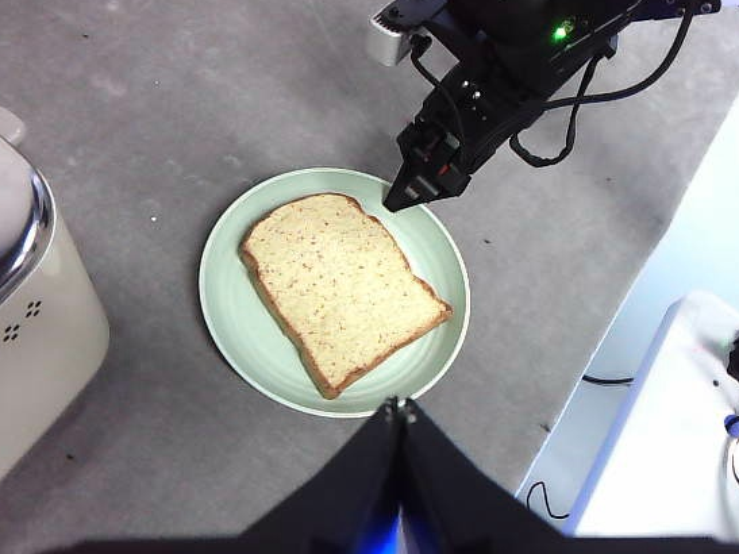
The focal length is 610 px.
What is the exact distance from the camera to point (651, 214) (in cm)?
57.6

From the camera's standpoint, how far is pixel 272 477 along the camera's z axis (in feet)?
1.339

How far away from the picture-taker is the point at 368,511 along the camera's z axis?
0.084 meters

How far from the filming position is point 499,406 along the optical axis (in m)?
0.462

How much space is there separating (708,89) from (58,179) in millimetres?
647

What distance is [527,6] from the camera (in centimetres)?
32.9

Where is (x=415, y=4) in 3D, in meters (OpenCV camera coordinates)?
(0.027, -0.159, 0.364)

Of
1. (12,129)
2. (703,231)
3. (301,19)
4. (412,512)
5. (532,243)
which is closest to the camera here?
(412,512)

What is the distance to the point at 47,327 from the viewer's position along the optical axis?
299 millimetres

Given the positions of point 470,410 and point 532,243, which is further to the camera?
point 532,243

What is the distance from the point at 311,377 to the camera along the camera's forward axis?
17.05 inches

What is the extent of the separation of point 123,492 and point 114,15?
1.278 ft

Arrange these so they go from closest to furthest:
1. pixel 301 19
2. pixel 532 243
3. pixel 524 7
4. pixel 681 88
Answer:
pixel 524 7 < pixel 532 243 < pixel 301 19 < pixel 681 88

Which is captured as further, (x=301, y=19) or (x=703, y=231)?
(x=703, y=231)

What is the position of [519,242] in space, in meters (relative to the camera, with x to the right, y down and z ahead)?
(0.131, -0.030, 0.529)

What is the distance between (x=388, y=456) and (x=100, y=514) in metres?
0.344

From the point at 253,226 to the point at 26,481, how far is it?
8.79 inches

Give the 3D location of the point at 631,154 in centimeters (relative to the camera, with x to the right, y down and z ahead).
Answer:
(26.0, -12.1, 60.2)

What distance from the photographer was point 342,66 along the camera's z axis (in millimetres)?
569

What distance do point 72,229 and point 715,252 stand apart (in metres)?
1.551

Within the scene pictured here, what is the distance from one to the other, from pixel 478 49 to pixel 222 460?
303 millimetres

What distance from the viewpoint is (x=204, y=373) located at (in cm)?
42.7

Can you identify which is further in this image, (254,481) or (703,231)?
(703,231)
